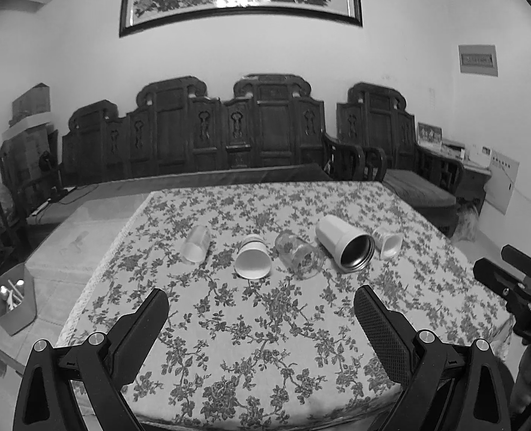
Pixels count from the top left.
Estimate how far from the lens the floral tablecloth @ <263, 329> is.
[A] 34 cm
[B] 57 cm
A
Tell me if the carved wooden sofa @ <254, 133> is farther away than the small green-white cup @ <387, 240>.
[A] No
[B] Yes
B
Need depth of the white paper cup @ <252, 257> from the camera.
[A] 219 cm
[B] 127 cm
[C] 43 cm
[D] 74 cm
C
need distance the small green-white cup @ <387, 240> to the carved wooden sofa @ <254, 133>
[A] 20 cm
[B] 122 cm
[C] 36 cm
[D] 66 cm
B
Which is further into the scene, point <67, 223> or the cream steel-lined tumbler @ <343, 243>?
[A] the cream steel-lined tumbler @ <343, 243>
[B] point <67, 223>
B
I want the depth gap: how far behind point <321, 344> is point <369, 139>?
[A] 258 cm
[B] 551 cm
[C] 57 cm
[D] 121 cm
D
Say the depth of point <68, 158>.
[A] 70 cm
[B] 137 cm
B
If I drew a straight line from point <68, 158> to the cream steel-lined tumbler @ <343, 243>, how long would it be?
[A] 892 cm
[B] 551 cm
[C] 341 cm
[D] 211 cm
D
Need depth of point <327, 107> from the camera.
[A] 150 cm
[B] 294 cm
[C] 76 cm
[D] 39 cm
A
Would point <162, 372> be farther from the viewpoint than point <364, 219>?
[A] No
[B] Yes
A
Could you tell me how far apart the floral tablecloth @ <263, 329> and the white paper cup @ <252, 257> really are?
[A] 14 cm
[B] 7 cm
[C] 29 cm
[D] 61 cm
A
